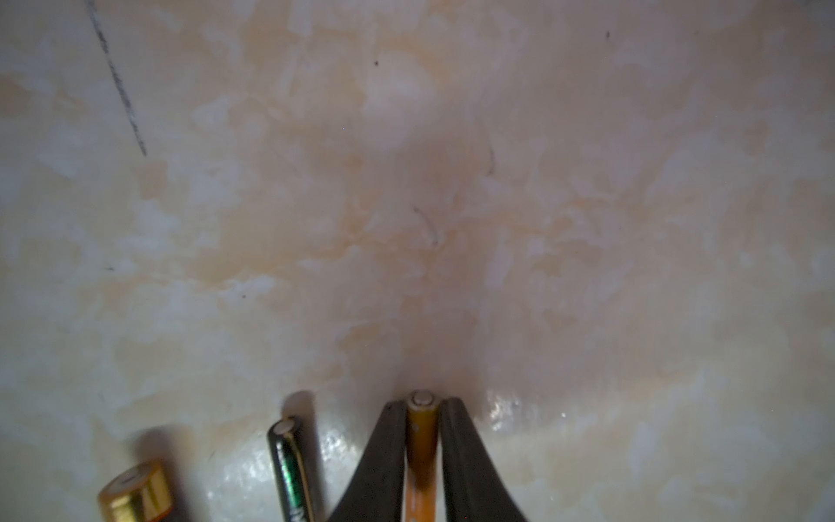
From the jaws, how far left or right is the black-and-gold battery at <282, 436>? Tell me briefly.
I'd say 43 millimetres left.
